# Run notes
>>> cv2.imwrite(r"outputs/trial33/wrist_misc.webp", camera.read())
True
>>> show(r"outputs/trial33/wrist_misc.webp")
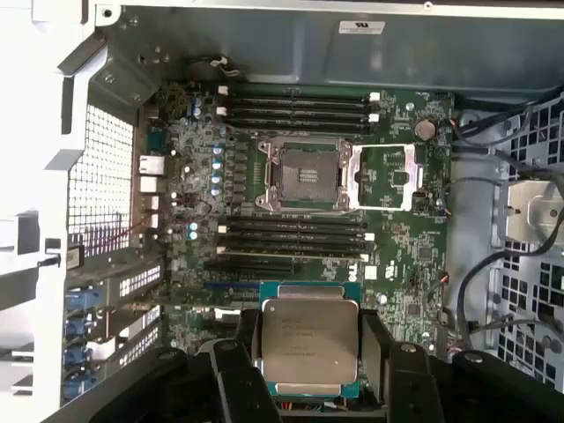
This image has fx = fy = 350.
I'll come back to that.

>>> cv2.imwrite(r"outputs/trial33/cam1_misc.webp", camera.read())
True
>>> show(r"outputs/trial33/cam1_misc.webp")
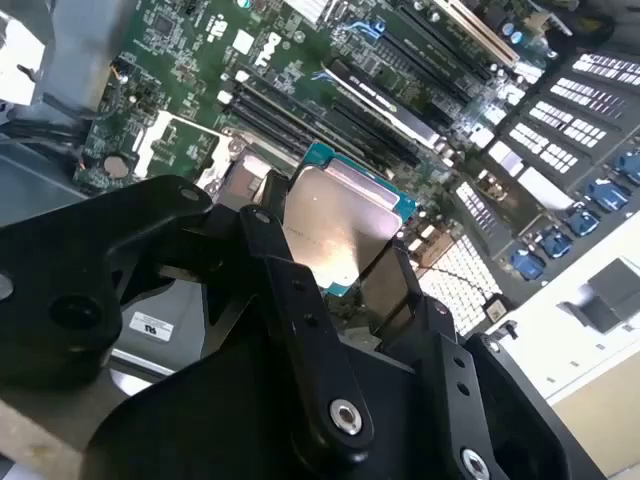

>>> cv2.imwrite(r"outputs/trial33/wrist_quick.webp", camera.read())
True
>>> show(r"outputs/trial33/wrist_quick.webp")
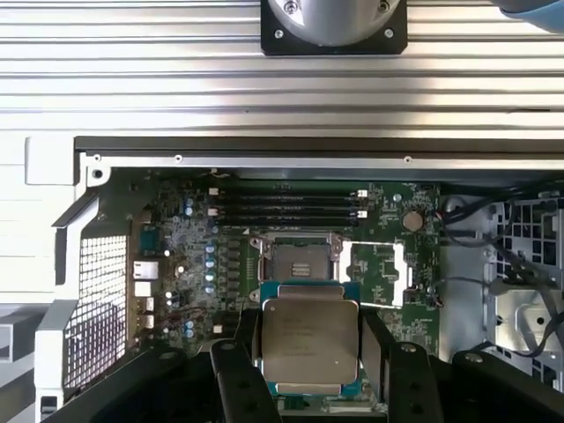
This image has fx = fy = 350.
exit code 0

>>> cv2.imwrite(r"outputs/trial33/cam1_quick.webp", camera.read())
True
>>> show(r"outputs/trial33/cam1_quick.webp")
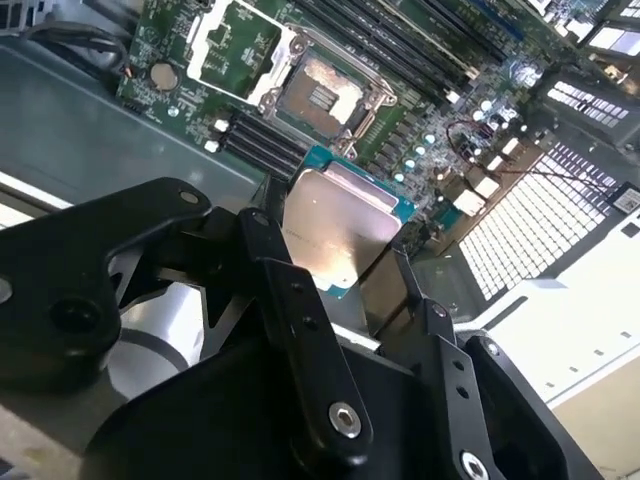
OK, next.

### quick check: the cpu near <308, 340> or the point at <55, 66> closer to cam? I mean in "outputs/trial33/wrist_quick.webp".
the cpu near <308, 340>

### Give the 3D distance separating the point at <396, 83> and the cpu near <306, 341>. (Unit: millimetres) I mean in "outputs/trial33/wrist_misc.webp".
282 millimeters

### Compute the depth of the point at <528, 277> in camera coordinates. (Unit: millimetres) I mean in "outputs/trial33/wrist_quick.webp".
292 millimeters

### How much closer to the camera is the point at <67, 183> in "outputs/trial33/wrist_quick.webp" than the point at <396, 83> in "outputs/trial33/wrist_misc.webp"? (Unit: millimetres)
130 millimeters

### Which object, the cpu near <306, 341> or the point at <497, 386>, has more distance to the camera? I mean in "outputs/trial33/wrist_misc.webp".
the cpu near <306, 341>

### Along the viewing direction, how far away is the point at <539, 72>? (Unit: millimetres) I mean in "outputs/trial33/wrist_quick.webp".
378 millimeters

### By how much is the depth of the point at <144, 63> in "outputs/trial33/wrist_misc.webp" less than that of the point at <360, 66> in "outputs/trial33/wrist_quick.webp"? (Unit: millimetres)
113 millimeters

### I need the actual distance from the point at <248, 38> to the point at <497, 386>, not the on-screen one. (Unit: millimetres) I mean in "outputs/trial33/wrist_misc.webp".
261 millimeters

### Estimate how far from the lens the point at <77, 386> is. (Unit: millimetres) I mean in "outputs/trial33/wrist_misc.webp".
232 millimeters

